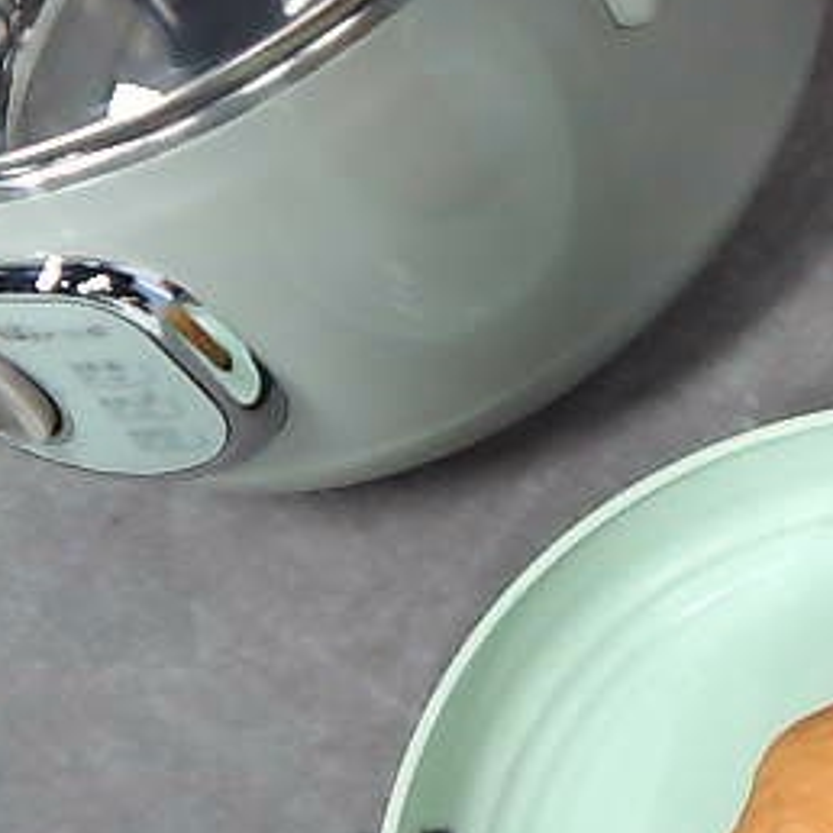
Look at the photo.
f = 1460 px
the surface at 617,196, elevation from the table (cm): 6.6
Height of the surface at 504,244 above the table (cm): 7.6
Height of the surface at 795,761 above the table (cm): 5.3
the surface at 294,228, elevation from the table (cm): 10.6
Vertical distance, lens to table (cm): 29.1
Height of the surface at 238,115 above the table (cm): 13.1
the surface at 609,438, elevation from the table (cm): 0.0
